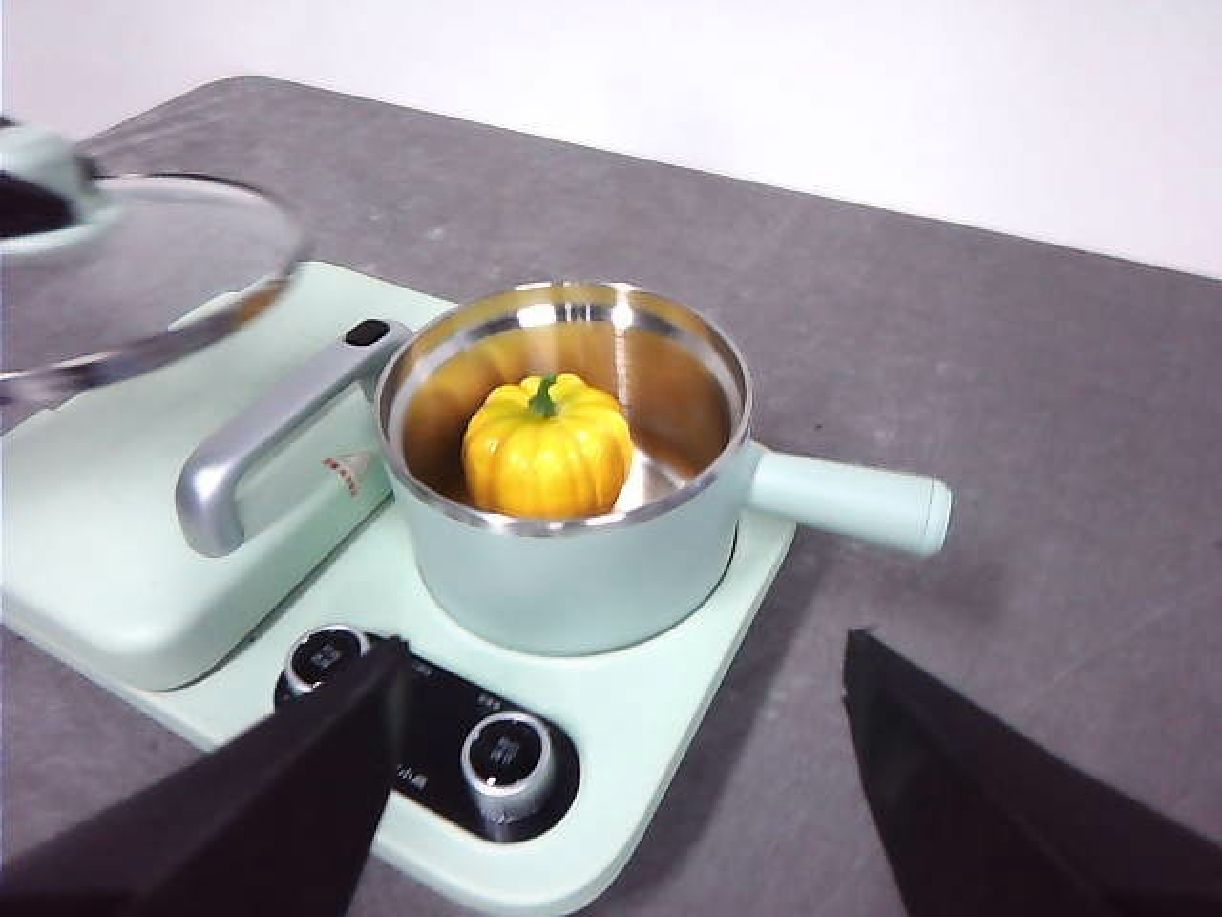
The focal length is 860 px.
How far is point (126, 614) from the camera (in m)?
0.340
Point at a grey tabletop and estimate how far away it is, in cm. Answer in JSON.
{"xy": [1070, 383], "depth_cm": 56.9}
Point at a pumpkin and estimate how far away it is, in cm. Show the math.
Position in the image: (545, 447)
Opposite edges: (463, 453), (632, 442)
Apparent size = sqrt((632 - 463)**2 + (453 - 442)**2) = 169 px
Actual size ~ 7.9 cm
Depth = focal length * actual size / apparent size = 860 * 7.9 / 169 = 40.2 cm
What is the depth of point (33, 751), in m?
0.389
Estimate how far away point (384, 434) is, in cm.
33.3
